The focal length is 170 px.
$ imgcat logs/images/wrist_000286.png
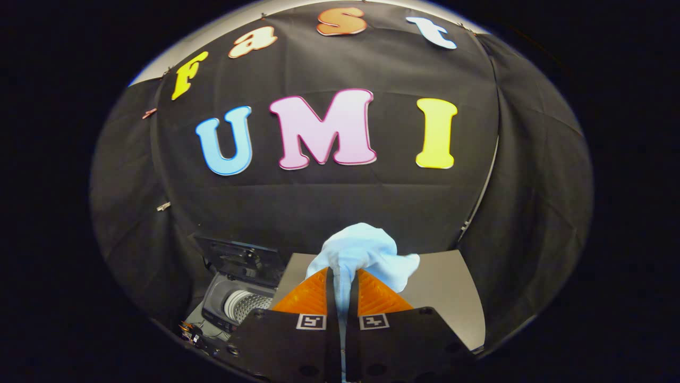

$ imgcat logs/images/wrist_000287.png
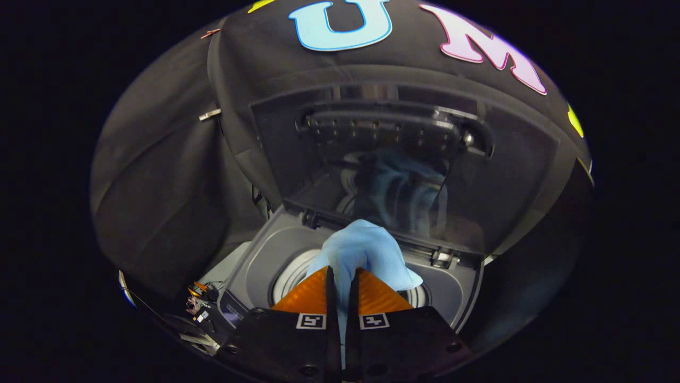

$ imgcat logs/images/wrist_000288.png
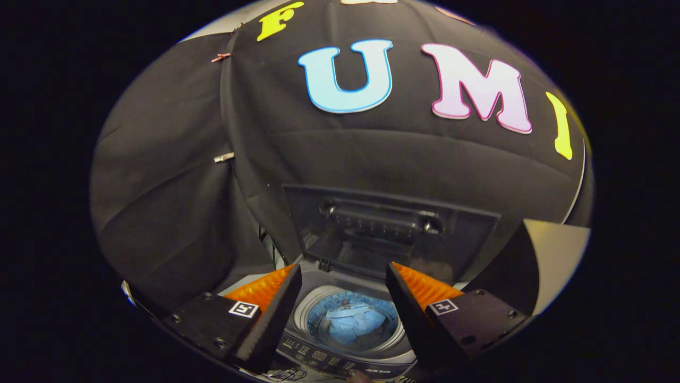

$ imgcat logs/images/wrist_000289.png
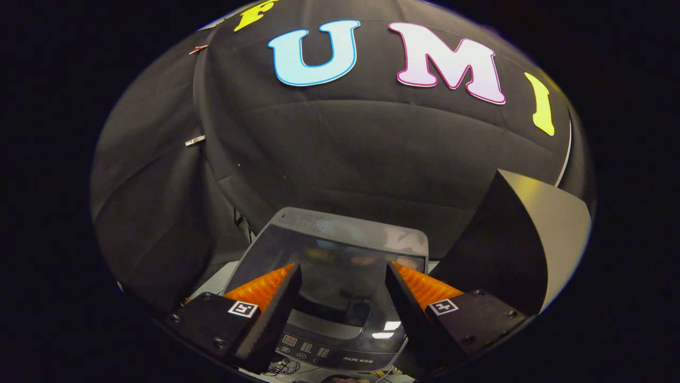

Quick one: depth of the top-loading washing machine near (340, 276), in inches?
11.4 inches.

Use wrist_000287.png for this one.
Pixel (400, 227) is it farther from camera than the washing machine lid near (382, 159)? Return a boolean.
True

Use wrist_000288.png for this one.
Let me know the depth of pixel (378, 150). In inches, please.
20.8 inches.

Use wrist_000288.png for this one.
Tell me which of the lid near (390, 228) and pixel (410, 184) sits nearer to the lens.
The lid near (390, 228).

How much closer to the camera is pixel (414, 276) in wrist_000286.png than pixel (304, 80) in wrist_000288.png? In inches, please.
6.8 inches.

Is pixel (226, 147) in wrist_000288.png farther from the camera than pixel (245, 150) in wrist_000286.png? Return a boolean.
True

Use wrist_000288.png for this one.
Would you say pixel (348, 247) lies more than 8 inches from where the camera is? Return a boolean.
True

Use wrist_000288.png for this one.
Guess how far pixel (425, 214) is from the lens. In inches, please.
9.0 inches.

